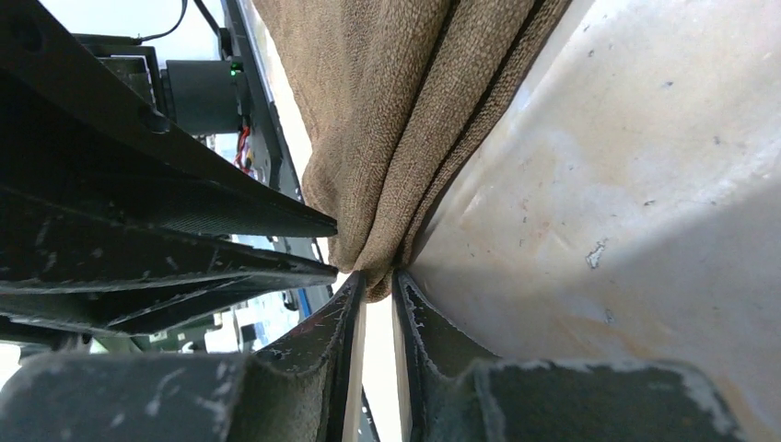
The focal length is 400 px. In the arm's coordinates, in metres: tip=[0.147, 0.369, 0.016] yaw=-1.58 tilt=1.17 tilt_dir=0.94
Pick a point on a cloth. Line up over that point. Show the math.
Cloth: at (408, 68)
Where the gripper would land: (380, 278)
Gap right in the image ≈ 0.030 m
Gap up in the image ≈ 0.071 m
Image right, in the arm's axes = (cos(yaw), sin(yaw)) = (cos(-1.58), sin(-1.58)) = (-0.009, -1.000)
Image up, in the arm's axes = (-sin(yaw), cos(yaw)) = (1.000, -0.009)
Move = gap right * image right + gap up * image up = 0.030 * (-0.009, -1.000) + 0.071 * (1.000, -0.009) = (0.071, -0.031) m
Target = tip + move = (0.147, 0.369) + (0.071, -0.031) = (0.218, 0.338) m
Distance to move = sqrt(0.071^2 + (-0.031)^2) = 0.077 m
Already lined up (within 0.02 m)? 0.077 >= 0.02, so no
